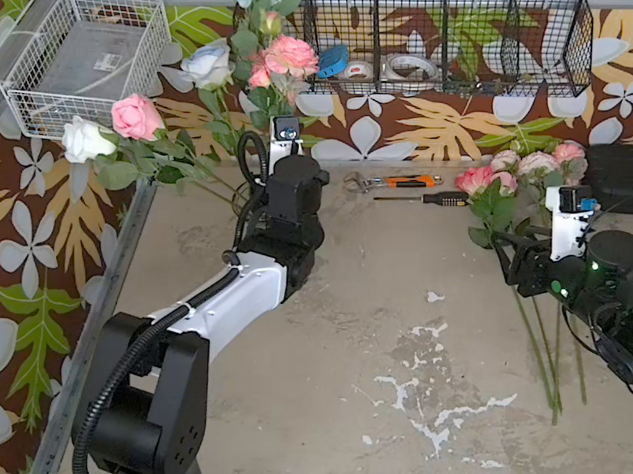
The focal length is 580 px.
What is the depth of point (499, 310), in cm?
101.4
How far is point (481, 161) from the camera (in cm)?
127.2
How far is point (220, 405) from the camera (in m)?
0.908
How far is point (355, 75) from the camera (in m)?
0.986
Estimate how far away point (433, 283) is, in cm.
103.9
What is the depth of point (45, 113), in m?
0.790
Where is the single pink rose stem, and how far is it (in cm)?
(505, 163), 118.0 cm
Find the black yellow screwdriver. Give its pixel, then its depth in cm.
(459, 198), 114.2 cm
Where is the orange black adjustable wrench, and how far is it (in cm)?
(352, 179), 119.7 cm
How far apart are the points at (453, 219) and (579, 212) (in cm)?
47.1
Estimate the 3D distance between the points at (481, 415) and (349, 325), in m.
0.264
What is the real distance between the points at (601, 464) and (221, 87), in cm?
78.5
